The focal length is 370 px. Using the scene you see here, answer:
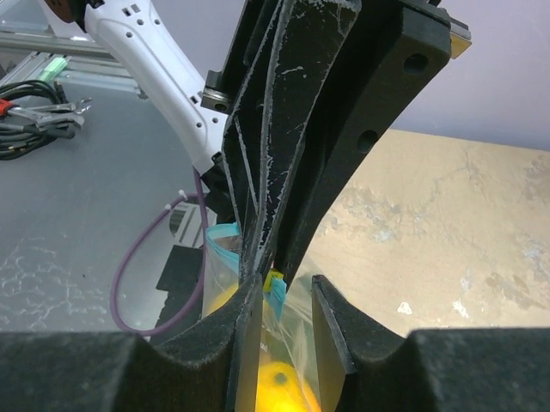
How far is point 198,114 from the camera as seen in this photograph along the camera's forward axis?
0.40m

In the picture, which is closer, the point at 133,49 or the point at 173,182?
the point at 133,49

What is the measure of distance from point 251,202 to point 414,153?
52.2 centimetres

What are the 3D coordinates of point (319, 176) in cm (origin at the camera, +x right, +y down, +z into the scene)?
(1.7, -1.2, 14.6)

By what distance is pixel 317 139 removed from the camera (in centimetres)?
14.7

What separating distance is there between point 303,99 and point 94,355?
0.11 m

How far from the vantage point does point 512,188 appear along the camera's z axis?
0.57m

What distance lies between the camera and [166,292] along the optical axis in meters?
0.47

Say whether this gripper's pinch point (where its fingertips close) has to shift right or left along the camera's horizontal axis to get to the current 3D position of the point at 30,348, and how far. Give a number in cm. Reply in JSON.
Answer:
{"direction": "left", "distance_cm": 2.7}

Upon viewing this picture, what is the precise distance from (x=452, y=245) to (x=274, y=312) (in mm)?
422

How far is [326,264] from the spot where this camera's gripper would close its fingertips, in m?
0.35

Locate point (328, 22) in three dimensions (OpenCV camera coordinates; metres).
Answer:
(0.016, -0.055, 0.112)

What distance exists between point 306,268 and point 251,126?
1.150ft

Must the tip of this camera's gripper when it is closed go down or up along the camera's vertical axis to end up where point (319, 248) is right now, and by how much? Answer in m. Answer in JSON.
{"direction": "down", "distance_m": 0.030}

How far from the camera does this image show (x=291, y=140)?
137 mm

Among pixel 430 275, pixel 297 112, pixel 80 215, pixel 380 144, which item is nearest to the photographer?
pixel 297 112

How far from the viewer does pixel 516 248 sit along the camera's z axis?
50.1cm

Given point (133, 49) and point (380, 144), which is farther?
point (380, 144)

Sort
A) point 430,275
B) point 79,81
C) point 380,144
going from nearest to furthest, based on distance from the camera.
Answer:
point 430,275 < point 380,144 < point 79,81

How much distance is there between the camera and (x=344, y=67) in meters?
0.14

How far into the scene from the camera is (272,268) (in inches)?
6.34

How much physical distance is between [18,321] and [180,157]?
1.015 ft

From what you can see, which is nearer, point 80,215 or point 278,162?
point 278,162

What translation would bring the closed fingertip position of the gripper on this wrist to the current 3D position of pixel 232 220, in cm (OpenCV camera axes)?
(-5.4, -1.1, 29.3)

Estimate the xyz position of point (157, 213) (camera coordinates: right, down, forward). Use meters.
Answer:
(-0.167, 0.011, 0.543)

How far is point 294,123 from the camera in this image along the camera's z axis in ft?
0.44

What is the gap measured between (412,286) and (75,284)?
1.406ft
